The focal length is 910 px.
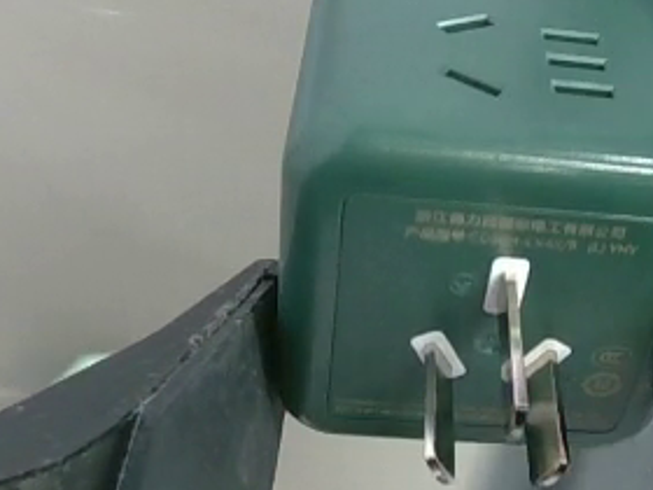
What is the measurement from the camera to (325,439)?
399mm

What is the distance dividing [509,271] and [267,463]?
48 millimetres

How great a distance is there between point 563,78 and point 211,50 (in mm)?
339

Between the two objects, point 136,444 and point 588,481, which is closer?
point 136,444

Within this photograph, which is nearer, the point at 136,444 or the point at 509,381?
the point at 136,444

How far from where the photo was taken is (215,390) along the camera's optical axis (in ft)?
0.359

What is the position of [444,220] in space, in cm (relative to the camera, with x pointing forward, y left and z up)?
(10.6, -1.4, 0.3)

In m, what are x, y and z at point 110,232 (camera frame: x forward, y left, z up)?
(0.400, 0.088, 0.006)

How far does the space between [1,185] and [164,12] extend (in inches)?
4.17

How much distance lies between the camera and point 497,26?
11.8 centimetres

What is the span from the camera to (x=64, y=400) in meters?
0.096

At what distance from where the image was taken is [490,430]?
127 millimetres

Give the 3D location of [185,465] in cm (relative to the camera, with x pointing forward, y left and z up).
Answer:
(10.0, 1.4, -2.3)

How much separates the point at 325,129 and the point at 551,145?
0.085 feet

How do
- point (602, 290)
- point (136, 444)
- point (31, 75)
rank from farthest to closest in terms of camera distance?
point (31, 75) > point (602, 290) > point (136, 444)

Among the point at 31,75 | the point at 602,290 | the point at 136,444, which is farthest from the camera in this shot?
the point at 31,75

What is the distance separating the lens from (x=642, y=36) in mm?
119

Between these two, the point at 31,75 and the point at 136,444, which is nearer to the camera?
the point at 136,444

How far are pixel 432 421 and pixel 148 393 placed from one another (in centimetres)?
3.7

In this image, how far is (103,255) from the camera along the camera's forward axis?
0.397 metres

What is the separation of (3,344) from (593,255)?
1.036ft

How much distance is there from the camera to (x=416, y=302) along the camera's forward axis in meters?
0.114

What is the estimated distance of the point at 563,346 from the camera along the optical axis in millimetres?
117
